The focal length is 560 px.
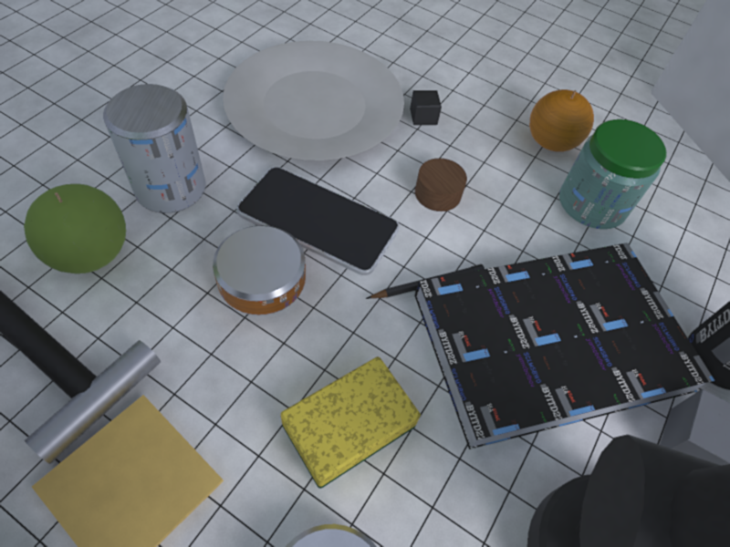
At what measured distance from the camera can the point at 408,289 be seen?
1.773 feet

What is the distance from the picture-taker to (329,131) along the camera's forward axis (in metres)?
0.659

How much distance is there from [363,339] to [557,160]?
0.337 meters

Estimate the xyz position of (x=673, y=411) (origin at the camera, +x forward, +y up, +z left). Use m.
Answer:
(0.489, -0.121, -0.271)

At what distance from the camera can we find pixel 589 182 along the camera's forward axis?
0.566 metres

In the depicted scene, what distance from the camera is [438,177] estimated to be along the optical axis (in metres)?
0.597

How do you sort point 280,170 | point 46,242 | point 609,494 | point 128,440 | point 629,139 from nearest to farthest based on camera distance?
point 609,494 → point 128,440 → point 46,242 → point 629,139 → point 280,170

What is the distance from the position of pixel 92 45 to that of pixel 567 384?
700mm

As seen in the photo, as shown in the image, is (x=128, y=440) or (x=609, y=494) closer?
(x=609, y=494)

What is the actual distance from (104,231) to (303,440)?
256 mm

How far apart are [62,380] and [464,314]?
0.344 metres

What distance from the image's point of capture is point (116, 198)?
1.925ft

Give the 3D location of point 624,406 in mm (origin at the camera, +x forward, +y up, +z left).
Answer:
(488, -117, -228)

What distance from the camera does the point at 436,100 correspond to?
66.3cm

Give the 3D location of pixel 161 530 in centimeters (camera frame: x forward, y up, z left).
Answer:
(41.2, -19.0, 15.1)

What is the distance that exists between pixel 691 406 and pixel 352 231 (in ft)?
1.119

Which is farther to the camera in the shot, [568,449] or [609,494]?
[568,449]

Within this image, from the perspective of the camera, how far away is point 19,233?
554 millimetres

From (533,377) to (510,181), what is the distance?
0.255 m

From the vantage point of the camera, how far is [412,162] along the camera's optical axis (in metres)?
0.646

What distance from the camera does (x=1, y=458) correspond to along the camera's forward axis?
43.7cm

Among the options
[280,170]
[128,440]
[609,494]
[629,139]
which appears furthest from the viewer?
[280,170]

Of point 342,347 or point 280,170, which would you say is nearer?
point 342,347
